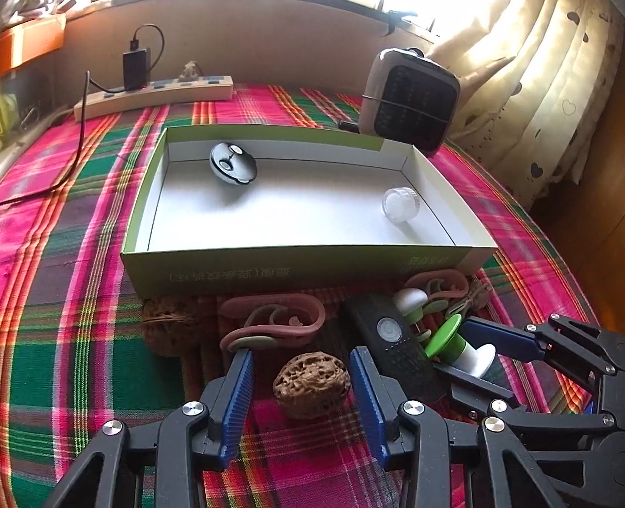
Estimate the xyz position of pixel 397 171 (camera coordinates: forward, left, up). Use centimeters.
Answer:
(28.7, -9.2, 9.1)

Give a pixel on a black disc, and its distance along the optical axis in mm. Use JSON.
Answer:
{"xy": [232, 163], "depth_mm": 196}

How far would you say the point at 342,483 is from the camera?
90 millimetres

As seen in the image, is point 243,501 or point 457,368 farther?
point 457,368

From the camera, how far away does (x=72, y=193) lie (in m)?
0.17

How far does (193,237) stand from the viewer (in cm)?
16.1

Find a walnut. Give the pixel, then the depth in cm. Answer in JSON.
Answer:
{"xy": [312, 384], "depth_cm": 9.8}

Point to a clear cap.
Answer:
[400,204]

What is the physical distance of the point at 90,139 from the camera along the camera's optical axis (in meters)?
0.23

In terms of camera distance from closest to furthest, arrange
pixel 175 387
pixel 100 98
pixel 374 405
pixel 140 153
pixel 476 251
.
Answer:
1. pixel 374 405
2. pixel 175 387
3. pixel 476 251
4. pixel 140 153
5. pixel 100 98

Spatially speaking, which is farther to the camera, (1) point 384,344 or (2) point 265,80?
(2) point 265,80

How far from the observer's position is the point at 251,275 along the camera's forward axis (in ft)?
0.43

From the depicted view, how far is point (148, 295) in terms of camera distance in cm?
12.3

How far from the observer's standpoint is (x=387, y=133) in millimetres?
309

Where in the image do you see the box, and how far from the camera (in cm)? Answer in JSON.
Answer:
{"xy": [302, 266], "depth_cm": 13.7}

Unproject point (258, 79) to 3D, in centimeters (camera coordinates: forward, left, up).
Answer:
(47.8, 10.3, 35.5)

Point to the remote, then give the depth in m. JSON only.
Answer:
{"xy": [390, 343], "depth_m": 0.120}

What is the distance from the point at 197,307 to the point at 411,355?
101 millimetres

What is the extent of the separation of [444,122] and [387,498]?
14.55 inches

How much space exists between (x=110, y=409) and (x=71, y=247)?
11.5 centimetres

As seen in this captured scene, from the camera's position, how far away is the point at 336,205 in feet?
0.71
